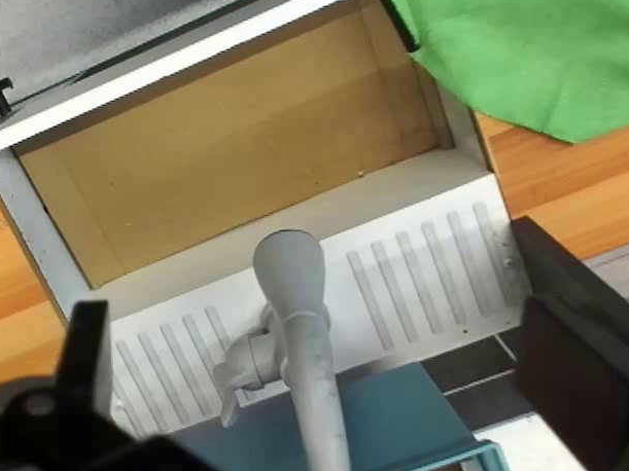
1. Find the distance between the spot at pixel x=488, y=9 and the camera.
Approximately 49.4 cm.
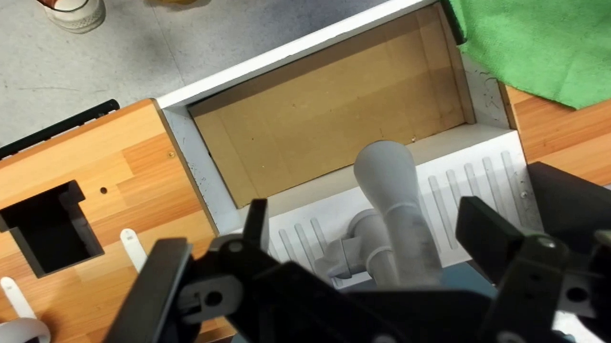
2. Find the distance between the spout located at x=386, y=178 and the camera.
Approximately 19.2 cm.
